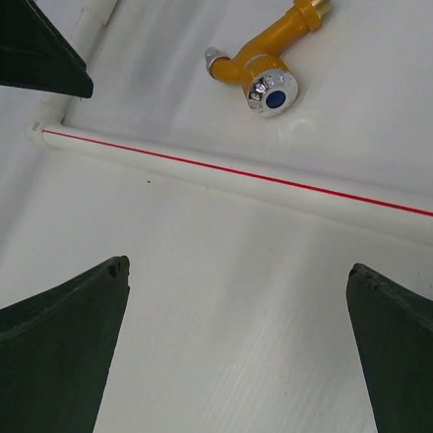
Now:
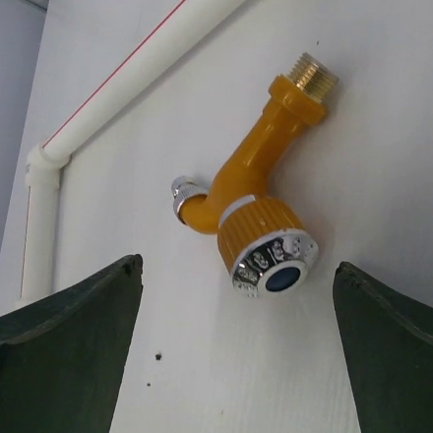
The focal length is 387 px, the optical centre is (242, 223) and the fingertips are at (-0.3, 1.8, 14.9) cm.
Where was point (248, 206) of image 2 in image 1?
[264, 57]
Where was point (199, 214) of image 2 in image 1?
[227, 68]
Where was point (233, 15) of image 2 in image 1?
out of view
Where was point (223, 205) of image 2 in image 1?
[247, 58]
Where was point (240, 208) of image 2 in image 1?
[260, 57]
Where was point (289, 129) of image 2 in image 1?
[298, 27]
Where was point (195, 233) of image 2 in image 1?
[223, 85]
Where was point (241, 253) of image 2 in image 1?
[257, 77]
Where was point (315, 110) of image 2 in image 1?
[316, 21]
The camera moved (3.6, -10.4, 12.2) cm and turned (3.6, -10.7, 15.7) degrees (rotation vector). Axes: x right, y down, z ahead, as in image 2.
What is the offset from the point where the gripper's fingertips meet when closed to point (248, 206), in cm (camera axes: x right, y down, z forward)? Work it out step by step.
Match in image 1: (264, 57)
Lens distortion: small
Corrected for the turn = (264, 57) rotated by (-3.6, 10.7, -15.7) degrees = (293, 73)
Disparity in y = 73 − 206 = -133 px
Pixels from centre = 73 − 223 = -150 px
Depth = (focal length × move down − pixels from centre × move ahead) ÷ disparity = (387 × (-10.4) − (-150) × 12.2) ÷ (-133) = (-4024.8 − (-1830)) ÷ (-133) = -2194.8 ÷ (-133) = 16.5 cm
Right of the camera = (x − centre x) × depth ÷ focal length = (248 − 242) × 16.5 ÷ 387 = 0.3 cm
Down from the camera = (y − centre y) × depth ÷ focal length = (206 − 223) × 16.5 ÷ 387 = -0.7 cm
Offset = (right, down, depth) − fingertips = (0.3, -0.7, 16.5) − (-0.3, 1.8, 14.9) = (0.6, -2.5, 1.6) cm
Between the fingers? no
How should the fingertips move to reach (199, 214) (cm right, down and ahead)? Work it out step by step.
Match in image 1: (227, 68)
Lens distortion: small
Corrected for the turn = (227, 68) rotated by (-3.6, 10.7, -15.7) degrees = (261, 95)
Disparity in y = 95 − 214 = -119 px
Pixels from centre = 95 − 223 = -128 px
Depth = (focal length × move down − pixels from centre × move ahead) ÷ disparity = (387 × (-10.4) − (-128) × 12.2) ÷ (-119) = (-4024.8 − (-1561.6)) ÷ (-119) = -2463.2 ÷ (-119) = 20.7 cm
Right of the camera = (x − centre x) × depth ÷ focal length = (199 − 242) × 20.7 ÷ 387 = -2.3 cm
Down from the camera = (y − centre y) × depth ÷ focal length = (214 − 223) × 20.7 ÷ 387 = -0.5 cm
Offset = (right, down, depth) − fingertips = (-2.3, -0.5, 20.7) − (-0.3, 1.8, 14.9) = (-2.0, -2.3, 5.8) cm
Between the fingers? no
